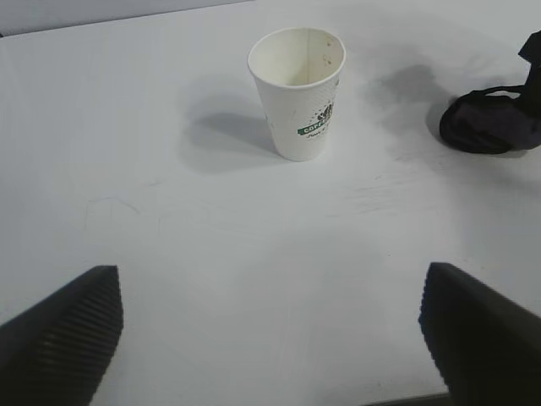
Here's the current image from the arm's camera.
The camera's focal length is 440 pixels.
how about the point at (273, 116), is it farther than 30 centimetres from the camera
Return a boolean.
Answer:
True
Need to know the nearer one: the point at (9, 181) or the point at (149, 340).
Answer:
The point at (149, 340)
In this picture, how far from the camera is the point at (330, 375)?
Answer:
Approximately 34.6 centimetres
How long would a straight line from the point at (330, 375) to the point at (315, 22) be?
Answer:
Approximately 49.4 centimetres
Camera-wise, the point at (474, 120) or the point at (315, 22), which is closer?
Answer:
The point at (474, 120)
Work out how far the point at (526, 381) is from the camera's viewpoint.
Answer:
Approximately 7.9 centimetres
how far away is the point at (149, 340) from the point at (273, 116)
Answer:
Approximately 23.1 centimetres
